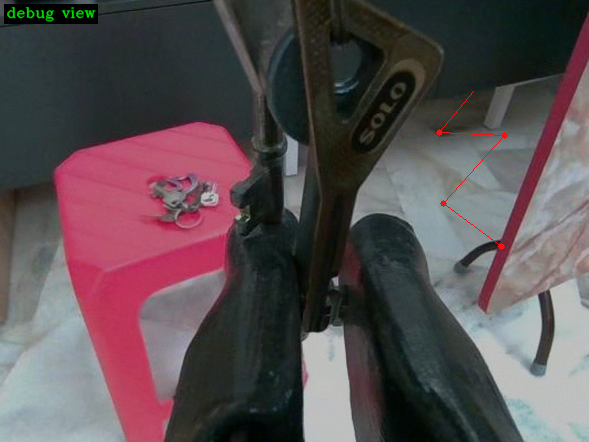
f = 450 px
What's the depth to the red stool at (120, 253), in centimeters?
53.3
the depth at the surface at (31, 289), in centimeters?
102.7
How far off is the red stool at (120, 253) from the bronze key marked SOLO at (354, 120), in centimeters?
51.9
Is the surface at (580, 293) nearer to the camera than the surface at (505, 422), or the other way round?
surface at (505, 422)
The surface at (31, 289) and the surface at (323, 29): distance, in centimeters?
116.0
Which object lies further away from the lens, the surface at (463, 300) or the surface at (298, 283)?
surface at (463, 300)
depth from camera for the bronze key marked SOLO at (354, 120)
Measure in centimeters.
6.5
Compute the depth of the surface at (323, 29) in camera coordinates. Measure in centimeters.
6.3
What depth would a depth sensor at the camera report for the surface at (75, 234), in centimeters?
55.5
